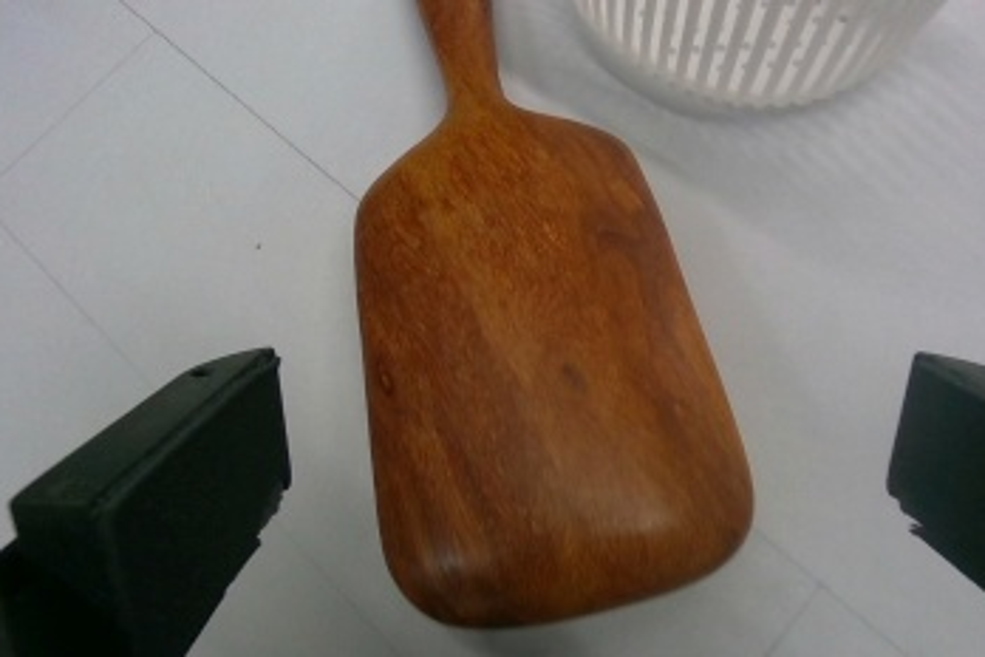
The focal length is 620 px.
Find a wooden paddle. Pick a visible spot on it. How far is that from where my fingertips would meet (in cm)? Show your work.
Where the fingertips would meet: pixel (576, 375), depth: about 11.2 cm
Wooden paddle: pixel (564, 496), depth: about 12.7 cm
Forward = object depth - fingertip depth = 12.7 - 11.2 = 1.5 cm
Right of the fingertips: about -0.1 cm
Down from the fingertips: about 2.6 cm
Straight-line distance = sqrt(forward^2 + right^2 + down^2) = sqrt(1.5^2 + (-0.1)^2 + 2.6^2) = 3.0 cm
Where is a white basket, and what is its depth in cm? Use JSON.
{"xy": [714, 52], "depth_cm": 17.7}
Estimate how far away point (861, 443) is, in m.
0.174
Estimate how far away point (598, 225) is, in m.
0.154
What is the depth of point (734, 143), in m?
0.201
